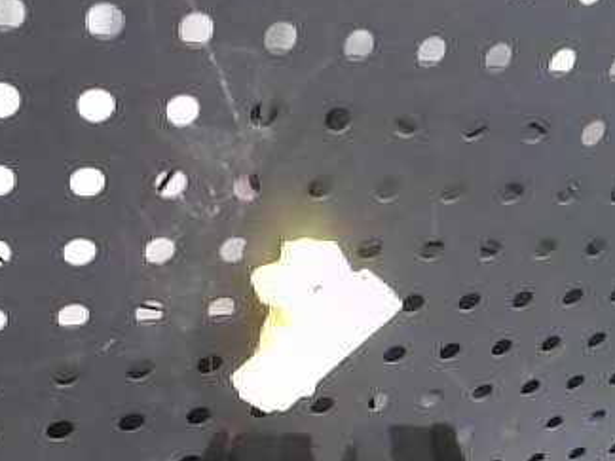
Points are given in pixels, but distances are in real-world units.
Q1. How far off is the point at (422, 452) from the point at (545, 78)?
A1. 121 millimetres.

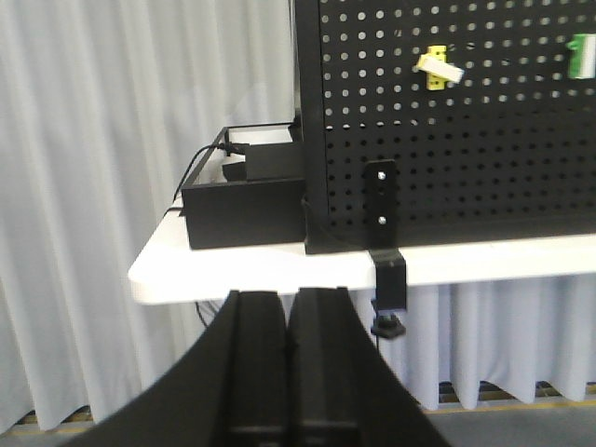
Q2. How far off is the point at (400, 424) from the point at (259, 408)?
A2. 23 millimetres.

